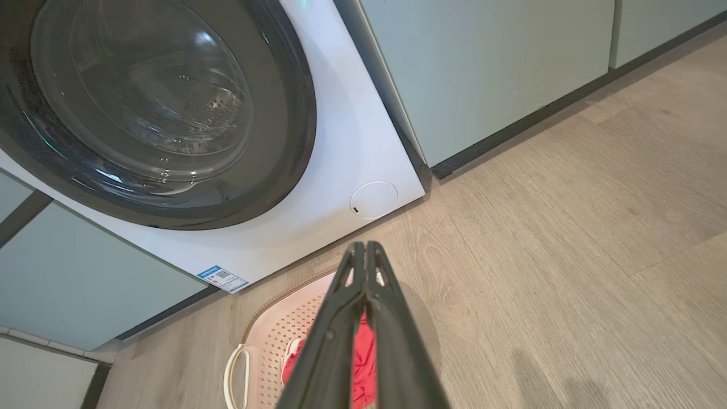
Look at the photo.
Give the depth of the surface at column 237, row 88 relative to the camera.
43.6 cm

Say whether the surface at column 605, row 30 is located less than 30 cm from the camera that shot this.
no

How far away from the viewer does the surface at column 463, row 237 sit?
58.1 cm

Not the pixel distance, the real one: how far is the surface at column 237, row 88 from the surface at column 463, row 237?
50.0 cm

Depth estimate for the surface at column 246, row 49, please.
38.0 cm

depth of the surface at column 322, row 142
51.8 cm

